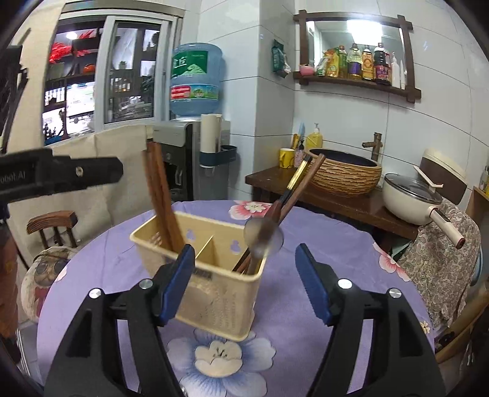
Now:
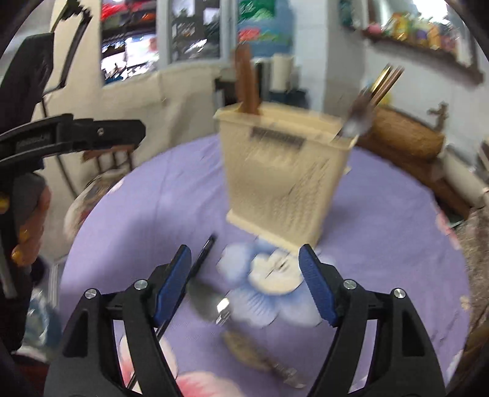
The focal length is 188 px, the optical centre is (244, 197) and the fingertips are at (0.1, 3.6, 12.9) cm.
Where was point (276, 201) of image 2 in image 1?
[202, 308]
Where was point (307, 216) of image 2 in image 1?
[232, 318]
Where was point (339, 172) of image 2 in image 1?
[249, 294]
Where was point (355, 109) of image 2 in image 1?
[266, 228]
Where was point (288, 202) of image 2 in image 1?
[212, 309]
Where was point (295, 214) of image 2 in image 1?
[222, 316]
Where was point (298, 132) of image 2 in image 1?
[206, 267]
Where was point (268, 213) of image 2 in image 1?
[198, 314]
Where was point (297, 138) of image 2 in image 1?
[205, 272]
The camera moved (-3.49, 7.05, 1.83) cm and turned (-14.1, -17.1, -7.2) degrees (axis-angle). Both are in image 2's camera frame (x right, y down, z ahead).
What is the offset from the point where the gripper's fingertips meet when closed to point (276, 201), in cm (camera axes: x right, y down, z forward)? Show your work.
Match in image 1: (202, 308)
Lens distortion: too large to triangulate
Estimated depth ≈ 19.9 cm
Right of the camera = (x - centre x) × depth / focal length = (276 - 244) × 19.9 / 188 = 3.4 cm
Down from the camera = (y - centre y) × depth / focal length = (201 - 197) × 19.9 / 188 = 0.4 cm
Offset = (right, down, depth) - fingertips = (3.4, 0.4, 19.9) - (0.1, 3.6, 12.9) = (3.3, -3.2, 7.0) cm
Is that point where the fingertips would close? no
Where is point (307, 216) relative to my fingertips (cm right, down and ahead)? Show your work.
Match in image 1: (232, 318)
Lens distortion: too large to triangulate
Estimated depth ≈ 18.5 cm
Right of the camera ≈ 6.5 cm
Down from the camera ≈ 1.9 cm
Offset = (right, down, depth) - fingertips = (6.5, 1.9, 18.5) - (0.1, 3.6, 12.9) = (6.4, -1.7, 5.6) cm
Is that point where the fingertips would close? no
